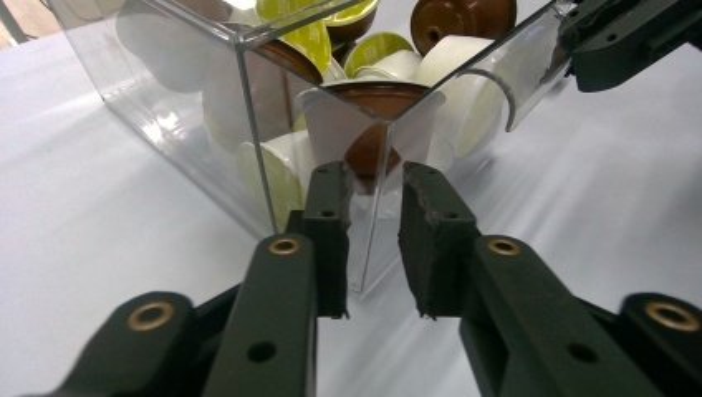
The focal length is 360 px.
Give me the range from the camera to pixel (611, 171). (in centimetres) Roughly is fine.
Approx. 23 cm

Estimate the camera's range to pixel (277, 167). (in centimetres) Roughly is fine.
Approx. 12 cm

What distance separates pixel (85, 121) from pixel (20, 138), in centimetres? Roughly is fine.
Approx. 4 cm

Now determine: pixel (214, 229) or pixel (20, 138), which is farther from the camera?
Pixel (20, 138)

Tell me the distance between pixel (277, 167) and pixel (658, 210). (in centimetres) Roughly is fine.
Approx. 22 cm

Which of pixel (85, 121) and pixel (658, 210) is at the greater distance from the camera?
Pixel (85, 121)

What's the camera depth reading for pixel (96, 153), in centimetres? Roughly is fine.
Approx. 22 cm

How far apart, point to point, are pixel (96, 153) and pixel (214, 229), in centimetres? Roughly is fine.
Approx. 10 cm

